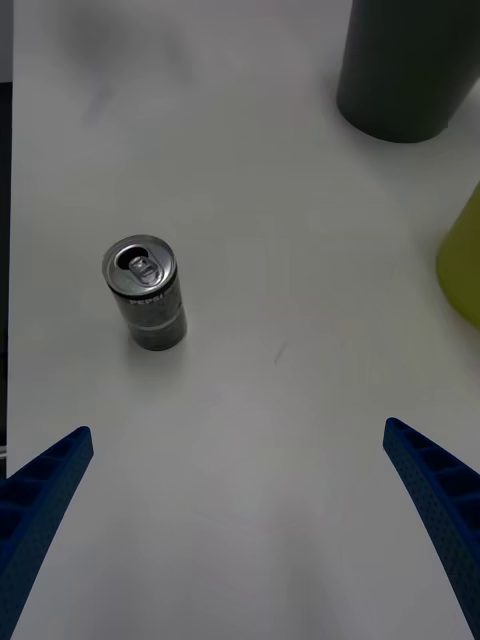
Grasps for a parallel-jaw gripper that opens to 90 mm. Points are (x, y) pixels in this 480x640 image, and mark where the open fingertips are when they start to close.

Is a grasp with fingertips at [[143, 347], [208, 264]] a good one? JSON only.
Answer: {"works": false, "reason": "slips"}

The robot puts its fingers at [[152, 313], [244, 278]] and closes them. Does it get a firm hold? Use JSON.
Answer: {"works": false, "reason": "finger_hits_object"}

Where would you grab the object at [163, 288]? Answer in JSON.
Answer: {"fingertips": [[97, 298], [191, 274]]}

